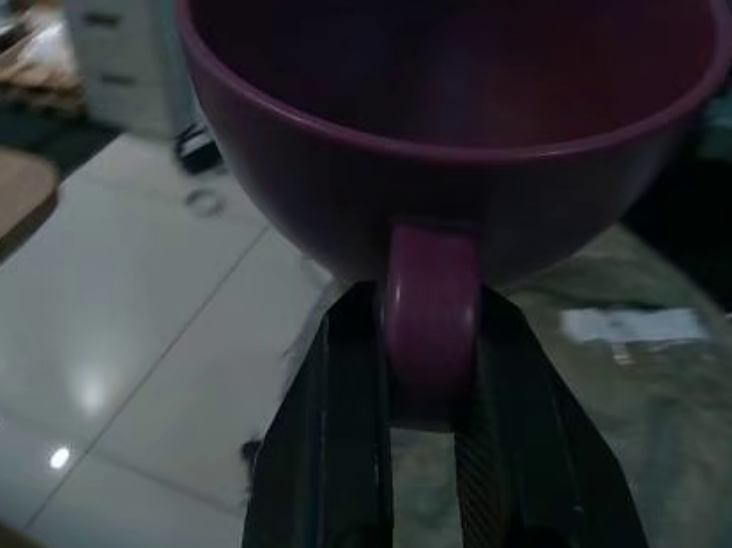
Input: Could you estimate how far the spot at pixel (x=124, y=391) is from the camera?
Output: 45.0 in.
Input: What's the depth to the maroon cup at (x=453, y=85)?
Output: 6.6 in.
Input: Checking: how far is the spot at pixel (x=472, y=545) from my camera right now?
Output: 3.3 in.
